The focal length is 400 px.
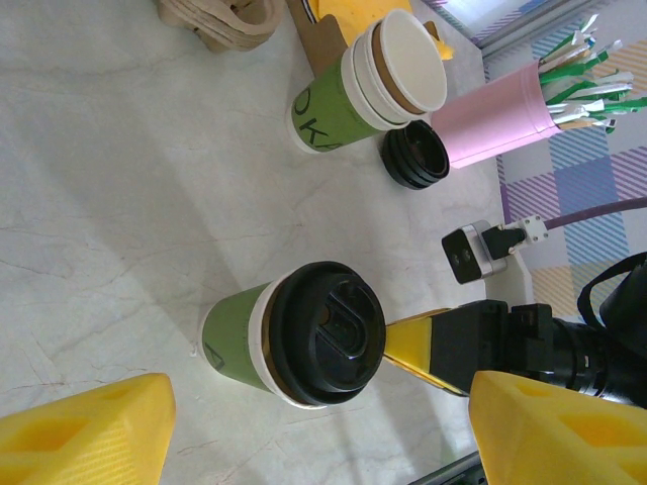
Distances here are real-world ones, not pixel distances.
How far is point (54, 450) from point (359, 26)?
0.505 m

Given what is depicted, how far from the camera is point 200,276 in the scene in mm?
323

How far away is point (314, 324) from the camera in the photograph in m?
0.220

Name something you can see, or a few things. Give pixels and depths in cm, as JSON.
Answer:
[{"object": "cup", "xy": [302, 343], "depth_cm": 21.9}]

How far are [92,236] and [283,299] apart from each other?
150 millimetres

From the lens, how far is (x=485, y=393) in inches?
3.36

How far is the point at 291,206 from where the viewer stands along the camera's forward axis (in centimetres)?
39.9

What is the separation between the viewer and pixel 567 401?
0.073m

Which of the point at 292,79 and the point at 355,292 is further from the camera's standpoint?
the point at 292,79

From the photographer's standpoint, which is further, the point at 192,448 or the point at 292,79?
the point at 292,79

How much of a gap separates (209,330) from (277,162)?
0.181 meters

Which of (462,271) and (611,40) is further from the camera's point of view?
(611,40)

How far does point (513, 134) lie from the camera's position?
53.9 cm

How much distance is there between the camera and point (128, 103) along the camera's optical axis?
308mm

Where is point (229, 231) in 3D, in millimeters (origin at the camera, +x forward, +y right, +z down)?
(348, -77, -10)

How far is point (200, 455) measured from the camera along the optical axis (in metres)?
0.298

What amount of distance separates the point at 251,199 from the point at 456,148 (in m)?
0.366

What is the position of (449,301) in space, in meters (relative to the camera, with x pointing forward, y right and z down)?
(0.556, 0.185, 0.081)
